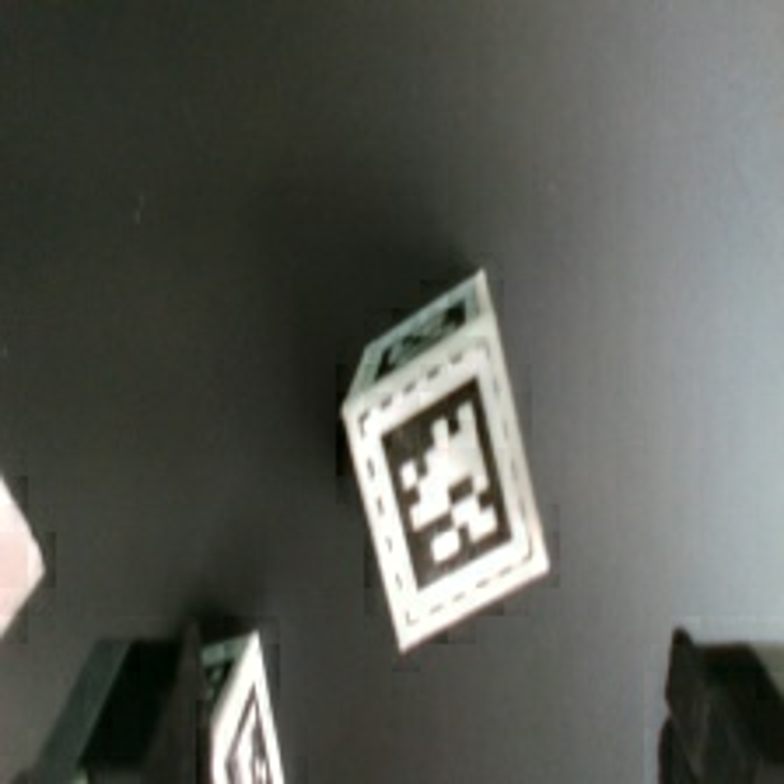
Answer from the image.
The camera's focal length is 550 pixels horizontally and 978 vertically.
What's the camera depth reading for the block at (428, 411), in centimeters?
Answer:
Depth: 10.4 centimetres.
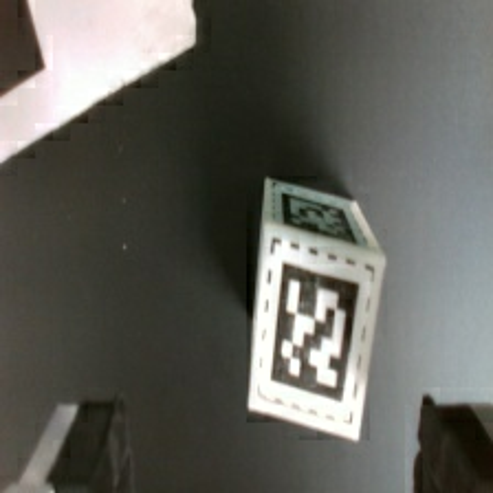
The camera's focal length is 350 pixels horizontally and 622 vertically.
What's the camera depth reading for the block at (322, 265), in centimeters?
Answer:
Depth: 8.9 centimetres.
